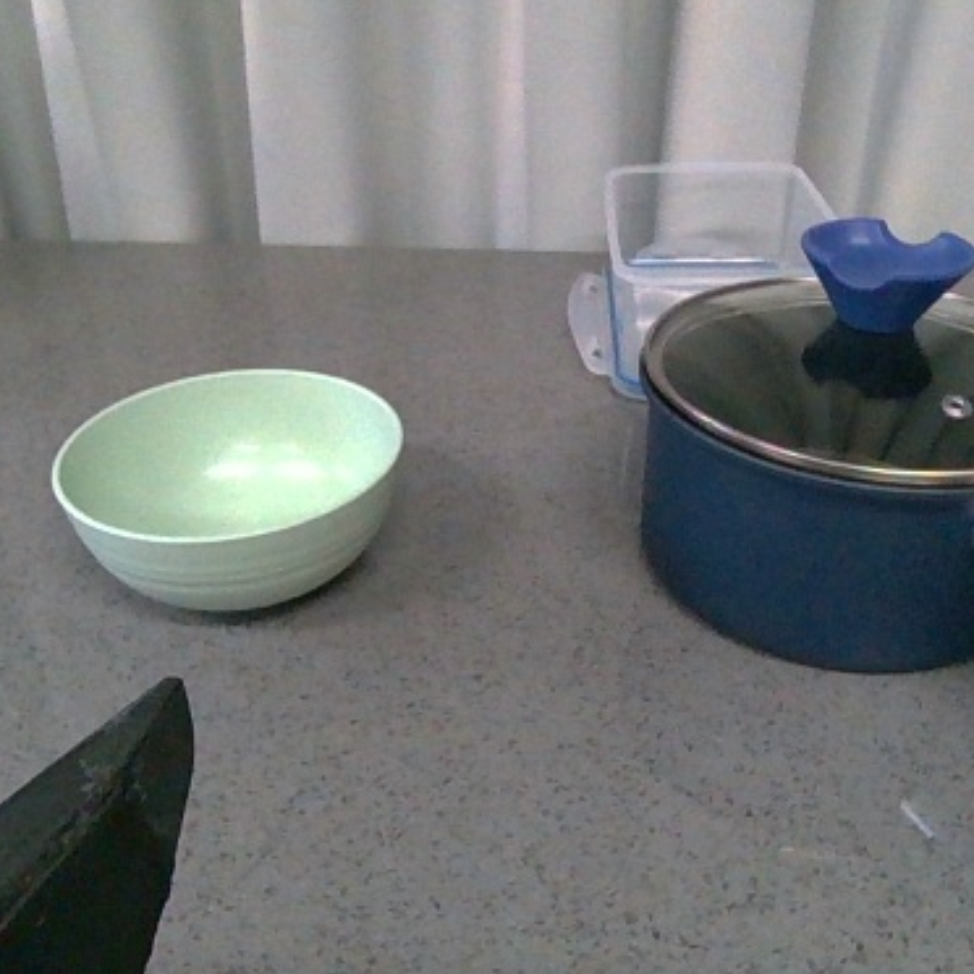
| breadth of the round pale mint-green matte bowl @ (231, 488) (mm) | 125 |
